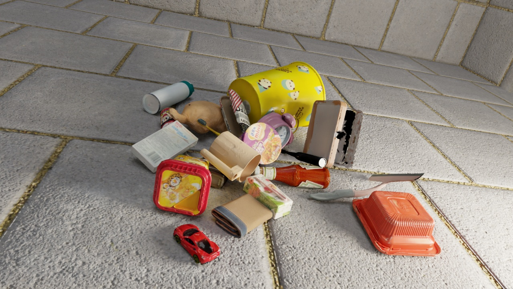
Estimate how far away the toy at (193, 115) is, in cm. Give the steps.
Edge pixels: (171, 117), (222, 114)
True span ~ 15.4 cm
Apparent span = sqrt((222 - 171)**2 + (117 - 114)**2) = 51 px
Focal length ~ 370 px
Depth = focal length * true span / apparent span = 370 * 15.4 / 51 = 111.7 cm
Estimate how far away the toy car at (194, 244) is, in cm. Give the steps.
Edge pixels: (180, 225), (212, 260)
True span ~ 9.1 cm
Apparent span = sqrt((212 - 180)**2 + (260 - 225)**2) = 47 px
Depth = focal length * true span / apparent span = 370 * 9.1 / 47 = 71.6 cm
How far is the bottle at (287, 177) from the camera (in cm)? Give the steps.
Edge pixels: (254, 172), (330, 178)
True span ~ 19.8 cm
Apparent span = sqrt((330 - 254)**2 + (178 - 172)**2) = 76 px
Depth = focal length * true span / apparent span = 370 * 19.8 / 76 = 96.4 cm
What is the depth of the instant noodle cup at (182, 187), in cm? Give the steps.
Edge pixels: (154, 187), (210, 187)
True span ~ 12.5 cm
Apparent span = 210 - 154 = 56 px
Depth = focal length * true span / apparent span = 370 * 12.5 / 56 = 82.6 cm
